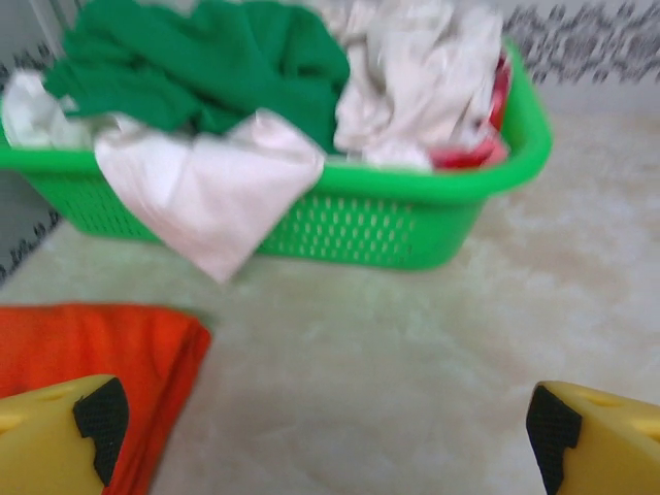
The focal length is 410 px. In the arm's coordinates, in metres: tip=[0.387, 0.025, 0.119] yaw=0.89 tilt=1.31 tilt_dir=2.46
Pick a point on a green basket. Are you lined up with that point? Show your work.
Green basket: pixel (363, 216)
Going straight down, the gripper lands: below the image
Error right in the image: about 0.019 m
Error up in the image: about 0.138 m
Image right, in the arm's axes = (cos(yaw), sin(yaw)) = (cos(0.89), sin(0.89)) = (0.629, 0.777)
Image up, in the arm's axes = (-sin(yaw), cos(yaw)) = (-0.777, 0.629)
Move = error right * image right + error up * image up = 0.019 * (0.629, 0.777) + 0.138 * (-0.777, 0.629) = (-0.095, 0.102) m
New position = tip + move = (0.387, 0.025) + (-0.095, 0.102) = (0.292, 0.127) m
Length of the move = sqrt((-0.095)^2 + 0.102^2) = 0.139 m
Lined up (within 0.02 m)? 0.139 >= 0.02, so no
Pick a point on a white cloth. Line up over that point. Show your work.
White cloth: pixel (209, 193)
Going straight down, the gripper lands: below the image
Error right in the image: about -0.057 m
Error up in the image: about 0.118 m
Image right, in the arm's axes = (cos(yaw), sin(yaw)) = (cos(0.89), sin(0.89)) = (0.629, 0.777)
Image up, in the arm's axes = (-sin(yaw), cos(yaw)) = (-0.777, 0.629)
Move = error right * image right + error up * image up = -0.057 * (0.629, 0.777) + 0.118 * (-0.777, 0.629) = (-0.128, 0.030) m
New position = tip + move = (0.387, 0.025) + (-0.128, 0.030) = (0.259, 0.055) m
Length of the move = sqrt((-0.128)^2 + 0.030^2) = 0.131 m
Lined up before moving (within 0.02 m)? 0.131 >= 0.02, so no
